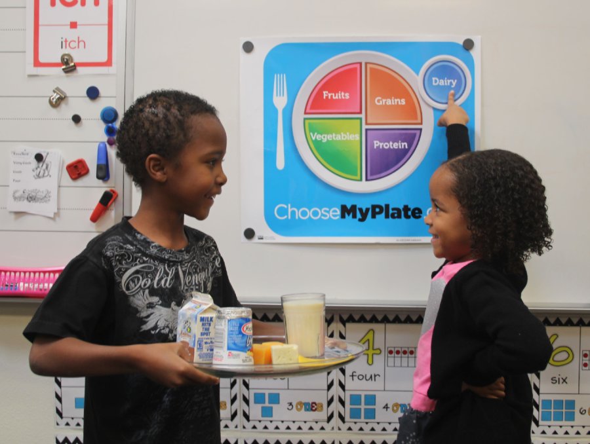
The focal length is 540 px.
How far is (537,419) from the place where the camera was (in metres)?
1.43

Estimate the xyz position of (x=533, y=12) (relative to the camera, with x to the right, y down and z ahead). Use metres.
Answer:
(0.63, -0.56, 1.42)

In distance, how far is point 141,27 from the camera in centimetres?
147

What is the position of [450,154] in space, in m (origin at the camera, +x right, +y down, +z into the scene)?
(0.41, -0.18, 1.39)

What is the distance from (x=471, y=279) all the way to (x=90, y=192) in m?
1.06

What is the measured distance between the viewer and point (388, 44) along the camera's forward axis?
1436 mm

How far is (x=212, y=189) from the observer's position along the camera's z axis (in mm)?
945

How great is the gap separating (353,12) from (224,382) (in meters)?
1.06

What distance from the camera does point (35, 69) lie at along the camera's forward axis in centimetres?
150

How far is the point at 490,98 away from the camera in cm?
143

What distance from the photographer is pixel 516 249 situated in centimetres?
98

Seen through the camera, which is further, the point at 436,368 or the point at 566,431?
the point at 566,431

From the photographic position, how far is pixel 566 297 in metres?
1.42

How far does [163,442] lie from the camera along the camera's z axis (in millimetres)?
874

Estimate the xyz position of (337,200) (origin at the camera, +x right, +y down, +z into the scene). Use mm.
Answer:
(116, -59, 1448)

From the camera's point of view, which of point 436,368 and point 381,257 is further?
point 381,257

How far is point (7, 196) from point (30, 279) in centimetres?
25

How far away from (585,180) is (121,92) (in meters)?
1.28

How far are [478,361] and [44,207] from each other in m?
1.20

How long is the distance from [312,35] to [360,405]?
1.01m
